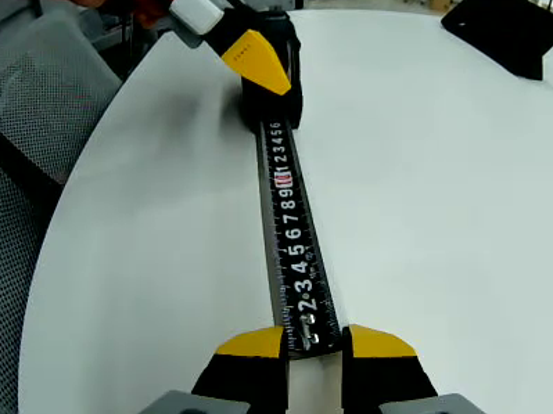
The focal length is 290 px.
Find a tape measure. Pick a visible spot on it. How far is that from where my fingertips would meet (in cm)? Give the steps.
Where the fingertips would meet: pixel (326, 315), depth ≈ 12.5 cm
Tape measure: pixel (300, 283), depth ≈ 12.2 cm
Ahead = object depth − fingertip depth = 12.2 − 12.5 = -0.3 cm
Right of the fingertips ≈ -1.1 cm
Down from the fingertips ≈ -1.8 cm
Total distance = √(ahead² + right² + down²) = √((-0.3)² + (-1.1)² + (-1.8)²) = 2.1 cm
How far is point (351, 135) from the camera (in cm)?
22.7
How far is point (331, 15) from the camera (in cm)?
48.0
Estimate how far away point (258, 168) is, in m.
0.196
